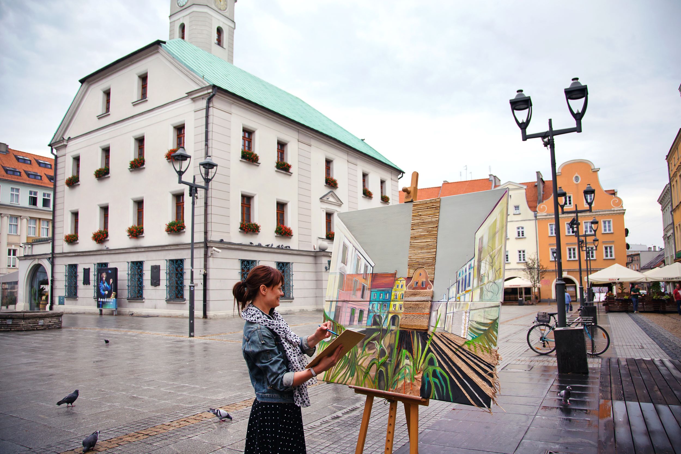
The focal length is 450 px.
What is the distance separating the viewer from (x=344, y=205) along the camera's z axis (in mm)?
29781

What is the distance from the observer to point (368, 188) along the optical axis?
3281 cm

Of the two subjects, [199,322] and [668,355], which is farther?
[199,322]

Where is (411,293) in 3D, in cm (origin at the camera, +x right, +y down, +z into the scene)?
(59, 55, 377)

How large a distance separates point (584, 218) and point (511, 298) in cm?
1116

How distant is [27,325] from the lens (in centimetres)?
1552

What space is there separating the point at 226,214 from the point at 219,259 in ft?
7.33

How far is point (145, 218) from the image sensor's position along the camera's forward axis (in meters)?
22.8

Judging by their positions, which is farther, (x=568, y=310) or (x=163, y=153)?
(x=568, y=310)

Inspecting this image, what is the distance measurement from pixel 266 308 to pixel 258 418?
0.67m

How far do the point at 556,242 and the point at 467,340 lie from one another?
6930mm

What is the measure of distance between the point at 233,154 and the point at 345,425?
18.6m

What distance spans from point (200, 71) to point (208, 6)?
978 cm

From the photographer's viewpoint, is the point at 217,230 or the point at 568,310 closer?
the point at 217,230

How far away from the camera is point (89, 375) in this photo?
800 cm

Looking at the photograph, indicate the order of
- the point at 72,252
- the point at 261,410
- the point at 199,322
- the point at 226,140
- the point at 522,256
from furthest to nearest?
1. the point at 522,256
2. the point at 72,252
3. the point at 226,140
4. the point at 199,322
5. the point at 261,410

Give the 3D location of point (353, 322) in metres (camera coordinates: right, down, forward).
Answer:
(0.11, 0.82, 3.87)

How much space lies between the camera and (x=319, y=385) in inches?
300

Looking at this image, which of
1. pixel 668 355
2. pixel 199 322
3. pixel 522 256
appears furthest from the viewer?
pixel 522 256

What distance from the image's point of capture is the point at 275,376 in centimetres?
262

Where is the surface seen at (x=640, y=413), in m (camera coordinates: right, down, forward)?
(3.51, 2.17, 5.27)

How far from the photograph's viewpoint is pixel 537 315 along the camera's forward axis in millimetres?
10867

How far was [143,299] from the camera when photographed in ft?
72.6
